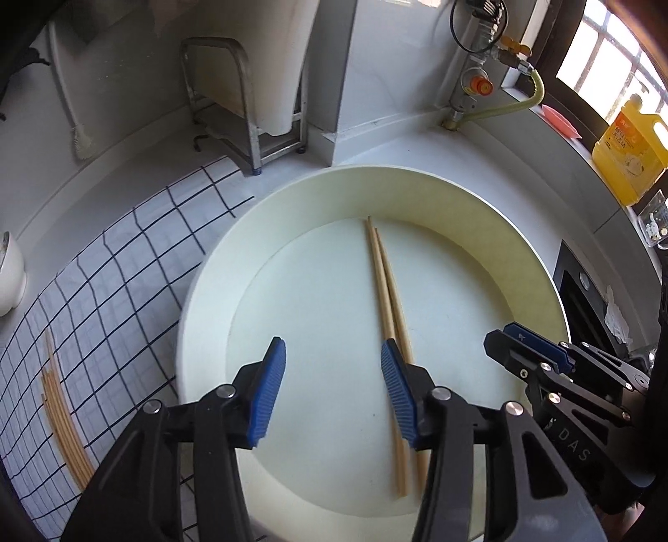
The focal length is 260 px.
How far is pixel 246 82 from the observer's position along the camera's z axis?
17.4 cm

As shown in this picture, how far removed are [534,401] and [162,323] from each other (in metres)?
0.279

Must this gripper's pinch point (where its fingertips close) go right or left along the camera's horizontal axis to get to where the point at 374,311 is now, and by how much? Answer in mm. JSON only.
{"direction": "right", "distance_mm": 32}

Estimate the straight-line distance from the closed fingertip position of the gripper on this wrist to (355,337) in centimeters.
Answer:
6.0

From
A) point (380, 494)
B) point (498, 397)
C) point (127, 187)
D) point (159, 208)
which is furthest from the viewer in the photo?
point (127, 187)

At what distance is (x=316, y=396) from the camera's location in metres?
0.165

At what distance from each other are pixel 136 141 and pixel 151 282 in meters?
0.279

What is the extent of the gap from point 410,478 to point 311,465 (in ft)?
0.244

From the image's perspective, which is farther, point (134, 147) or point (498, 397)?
point (134, 147)

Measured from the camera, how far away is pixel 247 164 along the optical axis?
290mm

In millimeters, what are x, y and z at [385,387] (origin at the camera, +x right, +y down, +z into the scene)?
(38, 78, 173)

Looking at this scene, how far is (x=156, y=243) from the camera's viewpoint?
0.225m

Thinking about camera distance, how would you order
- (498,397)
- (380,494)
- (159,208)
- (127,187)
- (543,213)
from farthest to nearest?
1. (543,213)
2. (127,187)
3. (159,208)
4. (498,397)
5. (380,494)

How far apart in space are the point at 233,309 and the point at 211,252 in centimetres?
5.6

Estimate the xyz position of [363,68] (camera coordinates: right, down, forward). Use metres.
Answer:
(0.034, -0.234, 0.210)

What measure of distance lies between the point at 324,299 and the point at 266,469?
5.35 inches

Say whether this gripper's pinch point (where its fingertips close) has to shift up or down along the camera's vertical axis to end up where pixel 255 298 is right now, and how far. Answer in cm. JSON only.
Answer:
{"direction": "up", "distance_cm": 2.0}

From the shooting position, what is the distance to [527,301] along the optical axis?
0.636 feet

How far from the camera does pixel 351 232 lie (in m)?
0.227

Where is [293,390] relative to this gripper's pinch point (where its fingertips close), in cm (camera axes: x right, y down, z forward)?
(-2.7, 4.3, 3.4)

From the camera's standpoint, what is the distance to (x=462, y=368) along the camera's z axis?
0.184 metres

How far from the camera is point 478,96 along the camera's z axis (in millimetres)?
328

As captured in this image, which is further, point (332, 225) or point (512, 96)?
point (512, 96)

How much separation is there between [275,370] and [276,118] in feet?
0.711

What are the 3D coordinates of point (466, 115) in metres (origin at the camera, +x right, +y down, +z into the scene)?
(0.248, -0.304, 0.354)

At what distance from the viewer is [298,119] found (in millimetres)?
261

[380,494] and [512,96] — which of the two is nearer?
[380,494]
